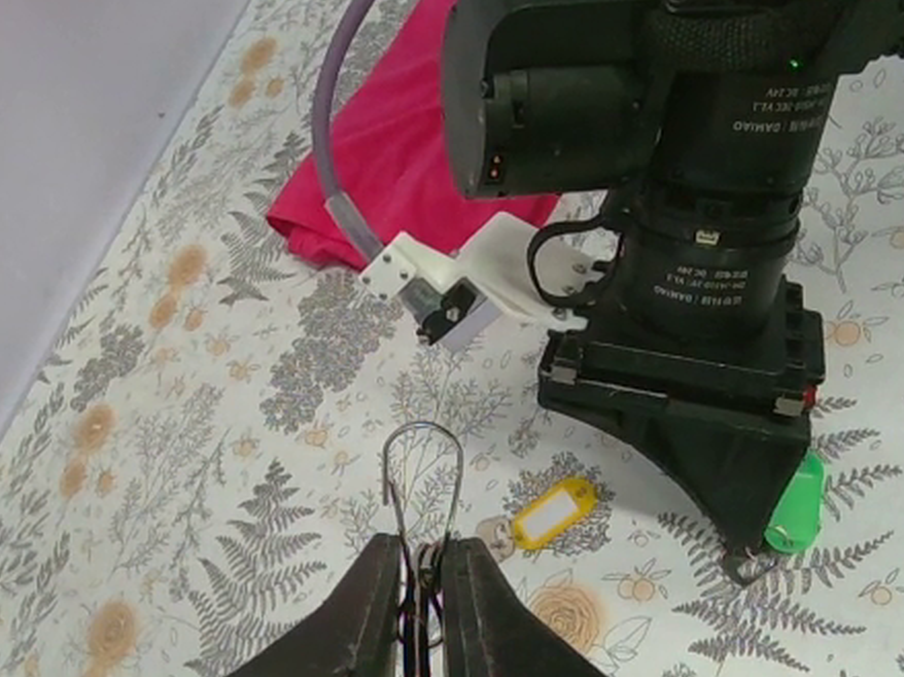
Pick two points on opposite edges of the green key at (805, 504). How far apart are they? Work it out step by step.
Real size ≈ 4.3 cm
Endpoints: (782, 552), (824, 468)
Size in the image = sqrt((824 - 782)^2 + (552 - 468)^2) = 94 px
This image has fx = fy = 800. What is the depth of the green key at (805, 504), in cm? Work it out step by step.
Distance from the camera = focal length * real size / size in the image = 800 * 4.3 / 94 = 36.6 cm
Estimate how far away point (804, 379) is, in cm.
27.9
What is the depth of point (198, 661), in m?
0.49
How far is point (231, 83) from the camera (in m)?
0.70
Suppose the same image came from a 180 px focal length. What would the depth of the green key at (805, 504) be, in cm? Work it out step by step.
Distance from the camera = focal length * real size / size in the image = 180 * 4.3 / 94 = 8.2 cm
